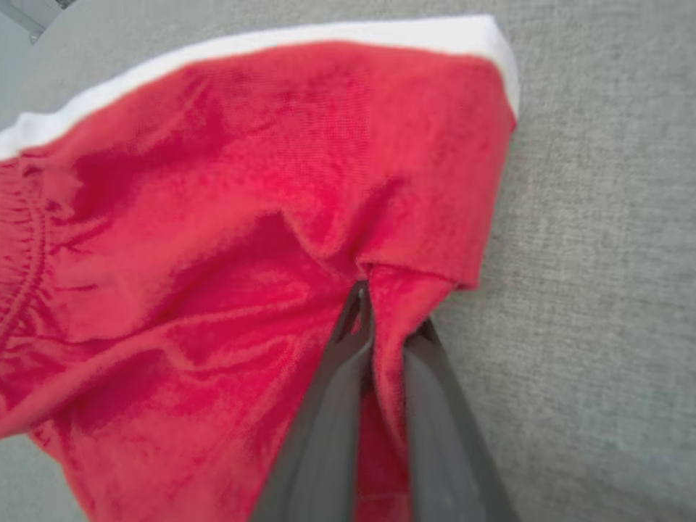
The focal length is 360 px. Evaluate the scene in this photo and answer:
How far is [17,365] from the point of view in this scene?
14.7cm

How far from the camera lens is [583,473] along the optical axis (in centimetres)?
7.7

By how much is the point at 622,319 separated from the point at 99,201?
0.577 ft

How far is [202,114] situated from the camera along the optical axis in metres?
0.120

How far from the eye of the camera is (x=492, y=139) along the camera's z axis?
91 mm

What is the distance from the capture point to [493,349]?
9.1cm

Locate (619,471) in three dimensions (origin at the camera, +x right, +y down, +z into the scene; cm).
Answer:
(6.0, 4.7, 7.4)

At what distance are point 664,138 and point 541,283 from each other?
0.050 metres

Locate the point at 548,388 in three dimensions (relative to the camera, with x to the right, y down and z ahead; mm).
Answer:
(49, 31, 84)

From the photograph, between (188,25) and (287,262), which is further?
(188,25)

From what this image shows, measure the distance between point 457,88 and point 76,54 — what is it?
0.328m

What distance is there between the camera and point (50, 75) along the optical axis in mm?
293

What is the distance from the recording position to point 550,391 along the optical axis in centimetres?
8.4

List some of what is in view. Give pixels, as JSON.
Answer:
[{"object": "garment", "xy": [231, 218]}]

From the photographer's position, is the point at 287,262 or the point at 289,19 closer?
the point at 287,262

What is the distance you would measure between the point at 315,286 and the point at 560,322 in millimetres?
68

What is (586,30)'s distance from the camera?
105 millimetres

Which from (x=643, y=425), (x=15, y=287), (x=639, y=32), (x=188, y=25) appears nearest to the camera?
(x=643, y=425)
